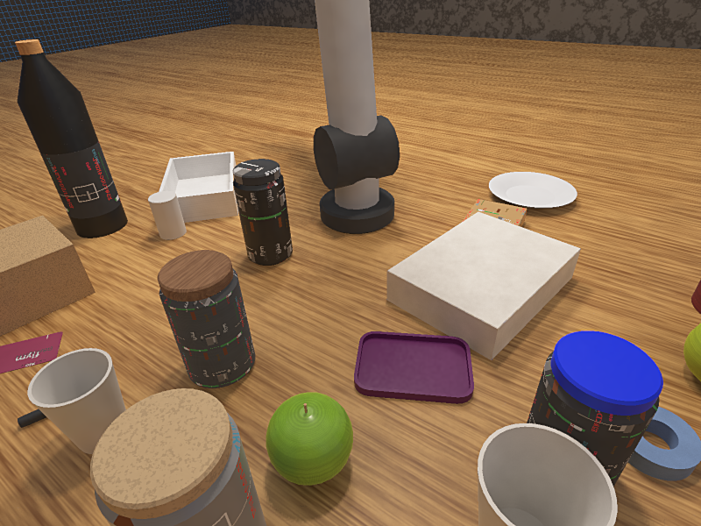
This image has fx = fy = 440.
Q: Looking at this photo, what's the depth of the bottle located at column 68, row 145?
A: In camera coordinates, the bottle located at column 68, row 145 has a depth of 69.5 centimeters.
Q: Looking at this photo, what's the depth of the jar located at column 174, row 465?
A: In camera coordinates, the jar located at column 174, row 465 has a depth of 25.9 centimeters.
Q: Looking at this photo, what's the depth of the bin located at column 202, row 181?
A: In camera coordinates, the bin located at column 202, row 181 has a depth of 96.8 centimeters.
